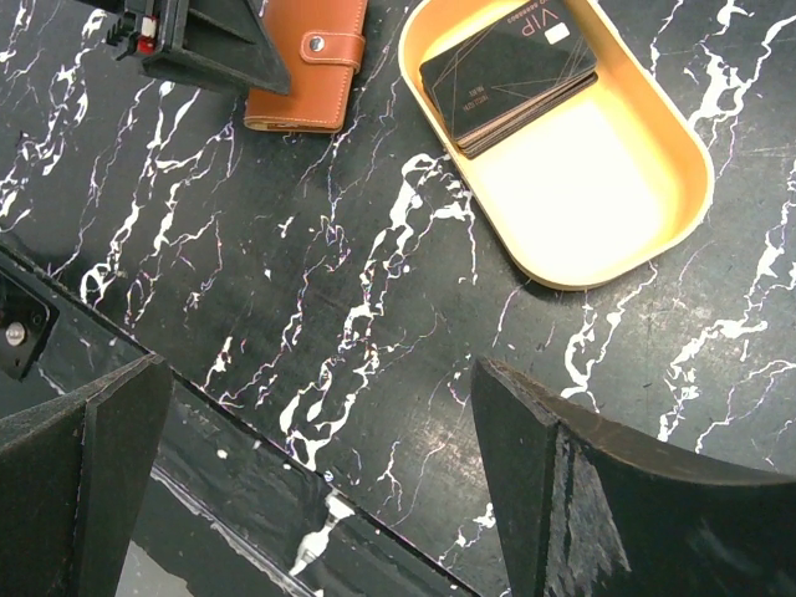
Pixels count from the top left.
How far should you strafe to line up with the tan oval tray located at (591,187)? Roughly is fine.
Right 6 in.
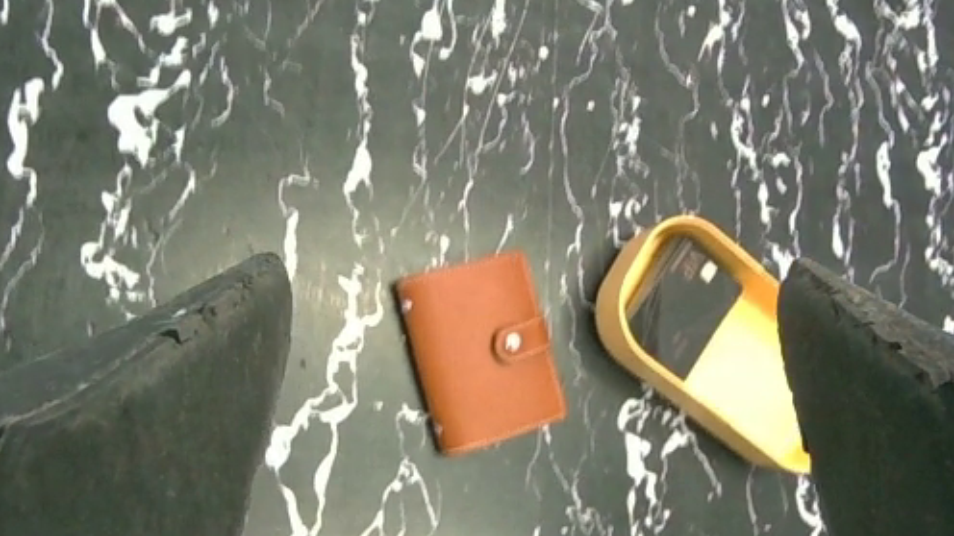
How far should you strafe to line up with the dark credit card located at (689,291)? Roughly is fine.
Right 4 in.
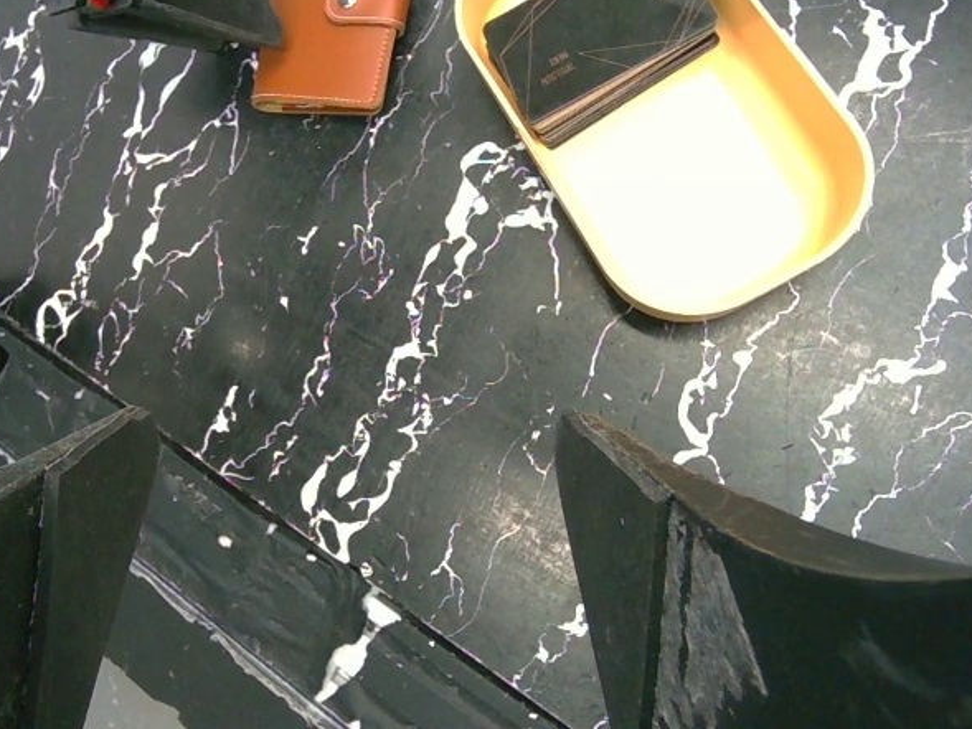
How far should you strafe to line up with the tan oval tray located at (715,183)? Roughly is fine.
Right 6 in.
